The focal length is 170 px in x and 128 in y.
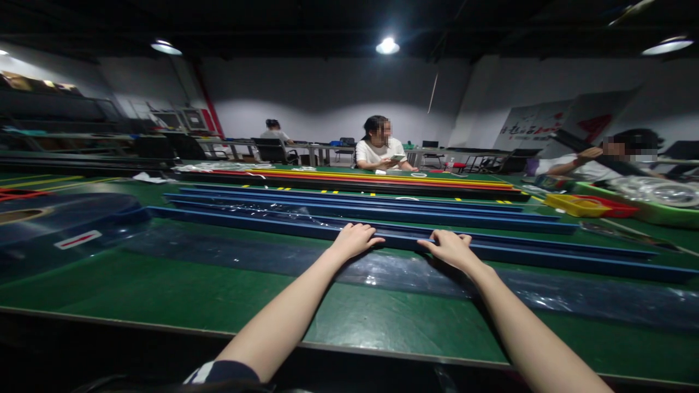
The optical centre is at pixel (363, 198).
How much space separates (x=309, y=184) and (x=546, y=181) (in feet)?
4.254

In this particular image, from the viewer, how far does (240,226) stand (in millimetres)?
443

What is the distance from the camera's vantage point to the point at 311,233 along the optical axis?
413 mm

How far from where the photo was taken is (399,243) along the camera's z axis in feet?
1.318

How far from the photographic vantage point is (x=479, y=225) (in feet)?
1.670

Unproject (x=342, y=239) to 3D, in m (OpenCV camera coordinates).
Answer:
(-0.042, 0.111, 0.352)

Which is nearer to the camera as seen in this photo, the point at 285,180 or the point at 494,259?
the point at 494,259

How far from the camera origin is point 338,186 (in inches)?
33.50

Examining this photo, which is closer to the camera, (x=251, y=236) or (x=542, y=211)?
(x=251, y=236)

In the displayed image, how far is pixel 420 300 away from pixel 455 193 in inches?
26.63

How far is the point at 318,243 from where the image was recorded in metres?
0.413

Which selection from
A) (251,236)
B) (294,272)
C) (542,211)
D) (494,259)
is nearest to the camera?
(294,272)

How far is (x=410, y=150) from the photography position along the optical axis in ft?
11.879

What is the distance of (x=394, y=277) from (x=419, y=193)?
1.853ft

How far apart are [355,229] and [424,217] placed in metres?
0.248

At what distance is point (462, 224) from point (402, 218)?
0.173 metres

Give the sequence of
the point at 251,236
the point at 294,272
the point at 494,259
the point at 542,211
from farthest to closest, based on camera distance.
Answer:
the point at 542,211 → the point at 251,236 → the point at 494,259 → the point at 294,272

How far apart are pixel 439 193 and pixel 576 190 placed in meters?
0.755

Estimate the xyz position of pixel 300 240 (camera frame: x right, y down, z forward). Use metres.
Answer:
(-0.152, 0.134, 0.421)

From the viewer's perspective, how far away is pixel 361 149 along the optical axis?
4.724 ft

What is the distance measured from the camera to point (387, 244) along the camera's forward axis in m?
0.411

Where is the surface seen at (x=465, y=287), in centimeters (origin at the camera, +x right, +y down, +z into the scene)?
(18.2, 21.0, 30.8)

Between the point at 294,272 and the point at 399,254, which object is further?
the point at 399,254
